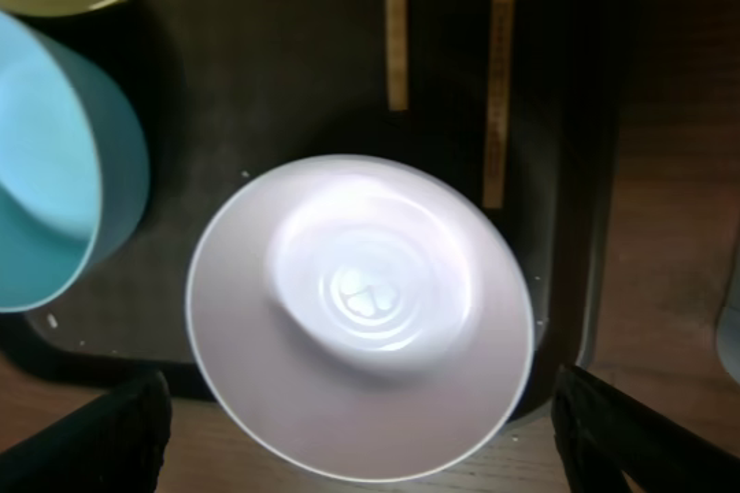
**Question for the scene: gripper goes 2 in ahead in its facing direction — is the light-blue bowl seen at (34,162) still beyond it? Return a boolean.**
True

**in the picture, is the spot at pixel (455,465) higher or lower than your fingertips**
The spot at pixel (455,465) is lower in the picture.

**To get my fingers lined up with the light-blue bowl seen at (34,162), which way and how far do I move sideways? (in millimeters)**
Roughly 153 mm left for the light-blue bowl seen at (34,162).

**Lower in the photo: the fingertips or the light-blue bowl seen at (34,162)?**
The fingertips are lower in the photo.

